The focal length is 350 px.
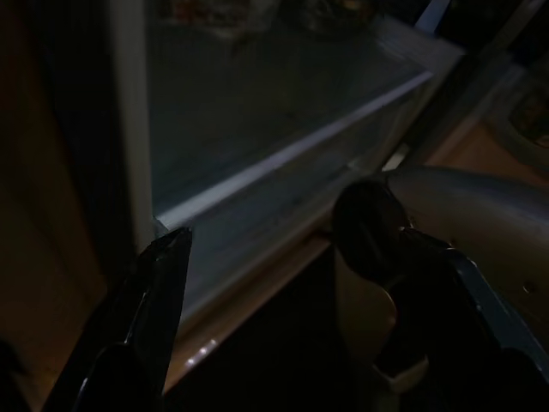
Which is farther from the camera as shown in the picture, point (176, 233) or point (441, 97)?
point (441, 97)

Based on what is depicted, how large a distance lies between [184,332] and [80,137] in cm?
39.4

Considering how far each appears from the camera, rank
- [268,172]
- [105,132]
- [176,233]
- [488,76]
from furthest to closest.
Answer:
1. [488,76]
2. [268,172]
3. [105,132]
4. [176,233]

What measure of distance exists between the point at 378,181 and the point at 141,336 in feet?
0.862

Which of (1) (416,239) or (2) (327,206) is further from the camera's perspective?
(2) (327,206)

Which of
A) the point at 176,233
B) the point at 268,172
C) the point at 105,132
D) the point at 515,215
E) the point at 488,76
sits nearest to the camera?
the point at 176,233

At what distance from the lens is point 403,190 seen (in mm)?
282

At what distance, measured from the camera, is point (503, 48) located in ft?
1.508

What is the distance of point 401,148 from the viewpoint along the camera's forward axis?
2.044 feet

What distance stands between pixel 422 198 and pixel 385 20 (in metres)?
0.382

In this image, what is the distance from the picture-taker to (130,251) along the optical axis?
0.228 meters

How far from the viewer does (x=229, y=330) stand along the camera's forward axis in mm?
519

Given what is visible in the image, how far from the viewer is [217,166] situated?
1.065ft

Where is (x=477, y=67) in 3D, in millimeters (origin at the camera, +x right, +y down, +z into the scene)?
(271, -188, 478)

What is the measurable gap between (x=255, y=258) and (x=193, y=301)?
10.4 cm

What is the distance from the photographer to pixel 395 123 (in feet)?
1.956

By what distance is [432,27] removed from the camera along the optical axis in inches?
19.70

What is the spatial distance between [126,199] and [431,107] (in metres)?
0.508

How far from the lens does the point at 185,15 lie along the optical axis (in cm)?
31.3

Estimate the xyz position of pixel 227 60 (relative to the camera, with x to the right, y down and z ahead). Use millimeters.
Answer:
(-56, -155, 376)

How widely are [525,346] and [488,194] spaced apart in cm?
19.8

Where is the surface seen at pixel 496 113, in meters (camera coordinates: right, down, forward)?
(0.277, -0.116, 0.445)

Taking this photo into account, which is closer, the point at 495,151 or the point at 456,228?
the point at 456,228
